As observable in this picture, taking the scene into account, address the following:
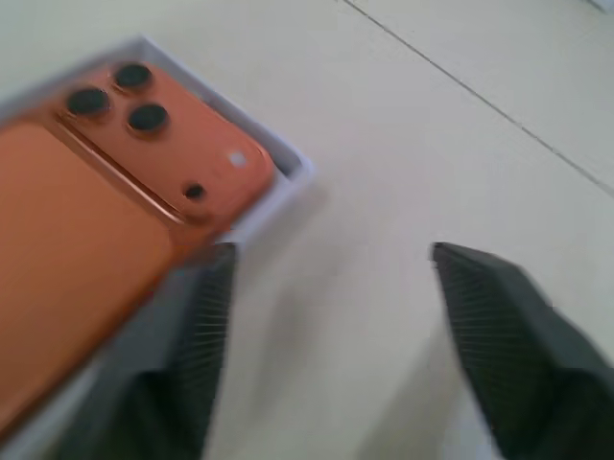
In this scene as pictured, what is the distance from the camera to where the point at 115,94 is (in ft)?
0.46

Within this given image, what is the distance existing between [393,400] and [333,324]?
0.03 meters

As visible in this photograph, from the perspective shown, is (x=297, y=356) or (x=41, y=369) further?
(x=297, y=356)

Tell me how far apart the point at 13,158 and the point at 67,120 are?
0.02m

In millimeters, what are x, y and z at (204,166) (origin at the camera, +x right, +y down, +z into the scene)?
(-35, -22, 134)

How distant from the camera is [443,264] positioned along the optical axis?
97mm

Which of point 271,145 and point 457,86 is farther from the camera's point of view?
point 457,86

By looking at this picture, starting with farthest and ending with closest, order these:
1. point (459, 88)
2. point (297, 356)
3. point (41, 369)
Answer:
point (459, 88) > point (297, 356) > point (41, 369)

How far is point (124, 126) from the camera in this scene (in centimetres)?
13.5

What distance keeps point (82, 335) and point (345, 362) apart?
8.2 cm

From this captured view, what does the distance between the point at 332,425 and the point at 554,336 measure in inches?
3.16

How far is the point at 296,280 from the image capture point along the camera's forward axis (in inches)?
5.56

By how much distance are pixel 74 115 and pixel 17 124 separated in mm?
19

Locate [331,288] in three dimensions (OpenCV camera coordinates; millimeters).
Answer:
(11, 22, 143)

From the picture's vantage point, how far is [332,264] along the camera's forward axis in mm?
148

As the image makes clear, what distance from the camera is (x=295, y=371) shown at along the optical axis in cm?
12.6

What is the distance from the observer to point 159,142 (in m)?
0.14

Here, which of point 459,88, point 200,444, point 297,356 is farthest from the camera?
point 459,88

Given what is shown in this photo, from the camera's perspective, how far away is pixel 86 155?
12.8cm

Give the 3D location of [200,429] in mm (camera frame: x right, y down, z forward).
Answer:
(-19, 37, 69)

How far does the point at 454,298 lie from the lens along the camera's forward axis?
0.09m

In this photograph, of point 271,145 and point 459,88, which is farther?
point 459,88
